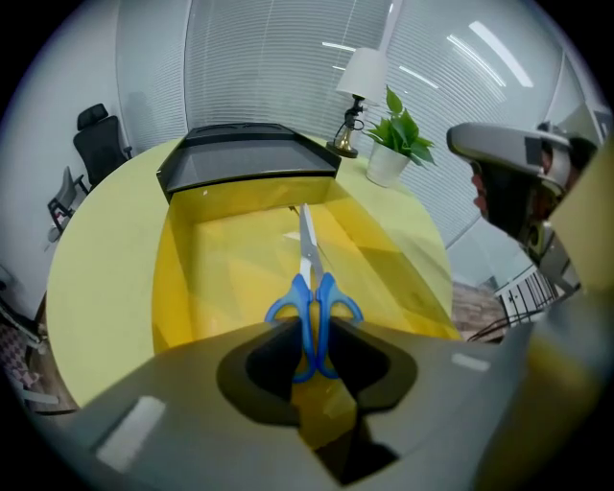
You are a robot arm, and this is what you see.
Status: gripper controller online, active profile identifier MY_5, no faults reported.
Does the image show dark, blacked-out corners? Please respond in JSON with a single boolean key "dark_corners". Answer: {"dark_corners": true}
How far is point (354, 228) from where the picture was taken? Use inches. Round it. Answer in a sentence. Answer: The depth is 7 inches.
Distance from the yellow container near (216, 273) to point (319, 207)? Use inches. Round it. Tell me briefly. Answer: 6 inches or so.
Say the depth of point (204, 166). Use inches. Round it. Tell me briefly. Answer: Looks like 5 inches.
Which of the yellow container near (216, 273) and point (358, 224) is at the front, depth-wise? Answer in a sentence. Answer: The yellow container near (216, 273) is the nearer one.
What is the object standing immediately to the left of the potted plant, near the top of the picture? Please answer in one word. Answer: Lamp
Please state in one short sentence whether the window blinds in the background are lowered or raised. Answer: The window blinds are lowered.
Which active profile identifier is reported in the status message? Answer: Profile MY_5
